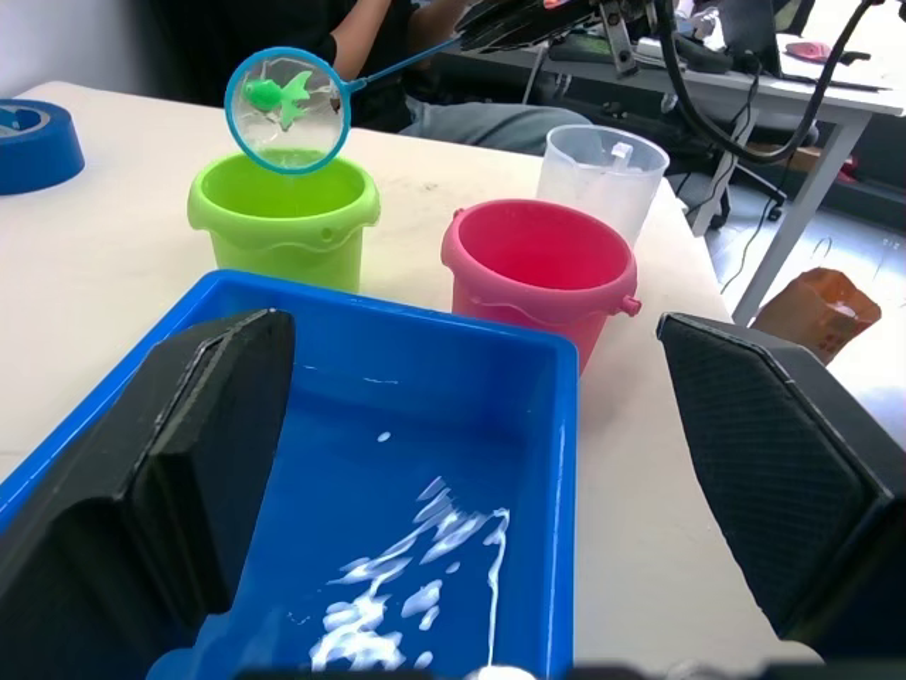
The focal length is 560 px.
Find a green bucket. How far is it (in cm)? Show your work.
Location: (290, 227)
Opposite edges: (190, 195), (361, 228)
Size in the image = sqrt((361 - 190)^2 + (228 - 195)^2) = 174 px
True size: about 10.2 cm
Distance = focal length * true size / size in the image = 560 * 10.2 / 174 = 32.8 cm
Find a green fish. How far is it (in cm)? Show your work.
Location: (265, 95)
Opposite edges: (253, 107), (309, 98)
Size in the image = sqrt((309 - 253)^2 + (107 - 98)^2) = 57 px
True size: about 3.4 cm
Distance = focal length * true size / size in the image = 560 * 3.4 / 57 = 33.4 cm
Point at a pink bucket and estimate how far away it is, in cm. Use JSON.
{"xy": [540, 265], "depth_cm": 39.1}
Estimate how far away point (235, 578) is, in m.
0.072
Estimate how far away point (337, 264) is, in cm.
35.5
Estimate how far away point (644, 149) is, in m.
0.485
